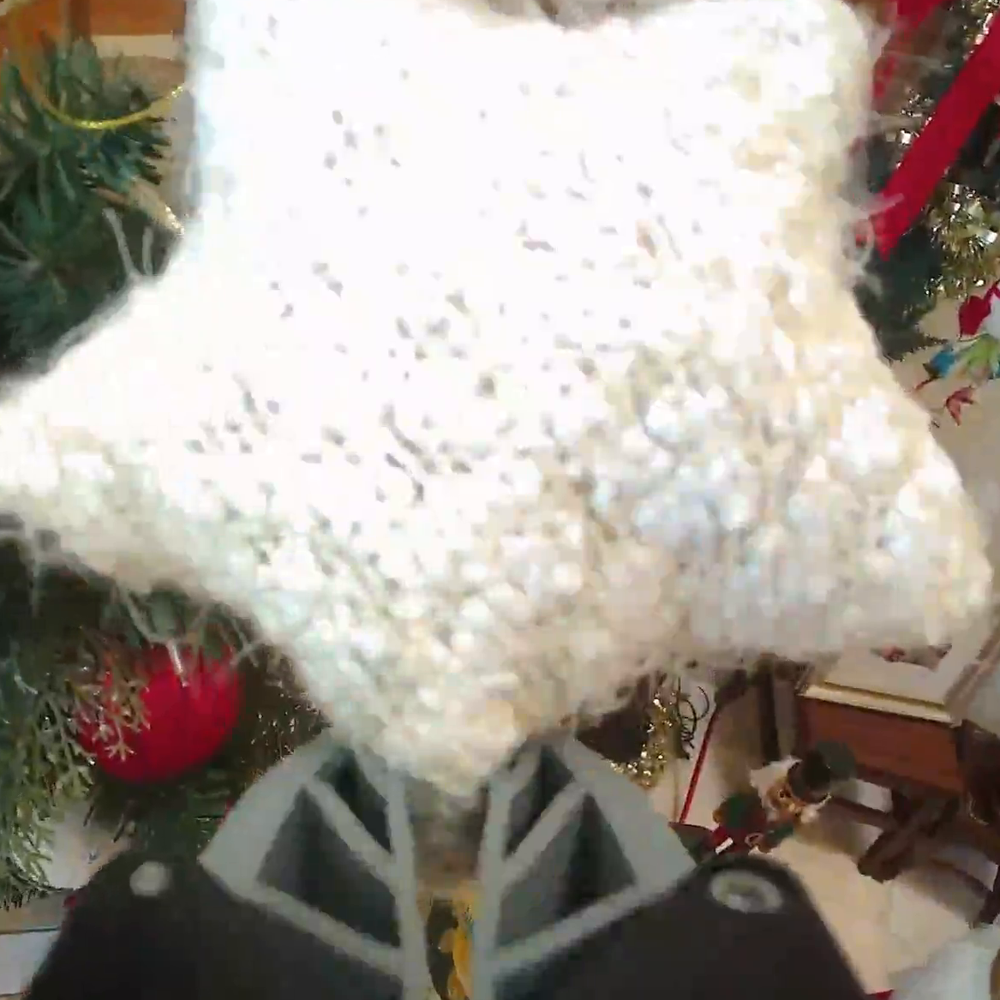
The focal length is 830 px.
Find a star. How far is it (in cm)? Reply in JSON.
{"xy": [488, 381], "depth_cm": 7.4}
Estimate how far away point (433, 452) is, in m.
0.075
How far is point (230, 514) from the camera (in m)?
0.079
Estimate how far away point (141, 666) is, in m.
0.310
